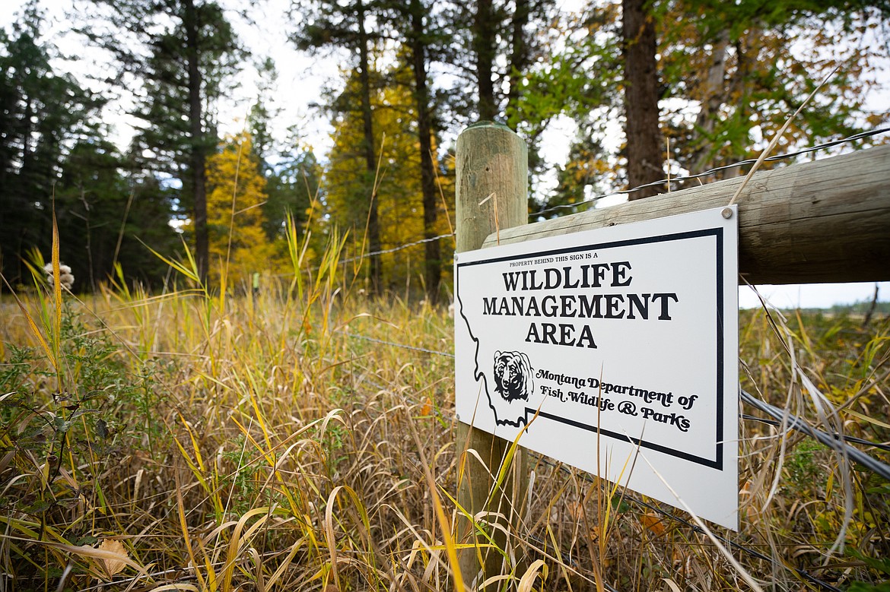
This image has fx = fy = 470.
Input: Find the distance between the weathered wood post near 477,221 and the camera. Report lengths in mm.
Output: 911
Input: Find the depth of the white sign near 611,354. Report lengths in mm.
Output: 660
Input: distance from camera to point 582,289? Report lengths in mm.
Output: 700
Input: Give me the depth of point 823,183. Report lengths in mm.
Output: 515
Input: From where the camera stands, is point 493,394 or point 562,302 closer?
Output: point 562,302
